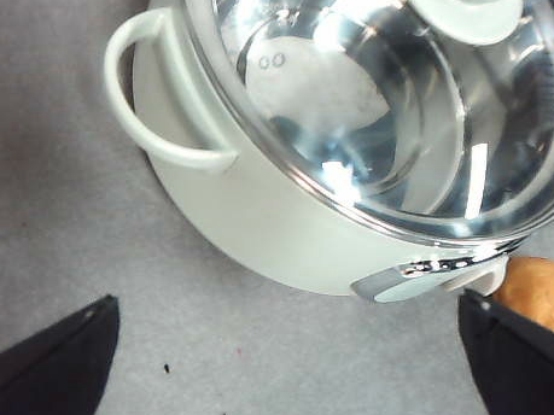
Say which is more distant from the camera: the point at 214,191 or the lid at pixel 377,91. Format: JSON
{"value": "lid at pixel 377,91"}
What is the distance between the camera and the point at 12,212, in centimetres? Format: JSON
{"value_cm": 30.6}
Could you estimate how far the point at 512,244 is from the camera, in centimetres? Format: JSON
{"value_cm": 25.6}
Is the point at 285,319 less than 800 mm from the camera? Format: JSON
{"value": true}
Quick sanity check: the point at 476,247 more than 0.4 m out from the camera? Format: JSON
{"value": false}
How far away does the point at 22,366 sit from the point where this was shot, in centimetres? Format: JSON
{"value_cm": 9.6}
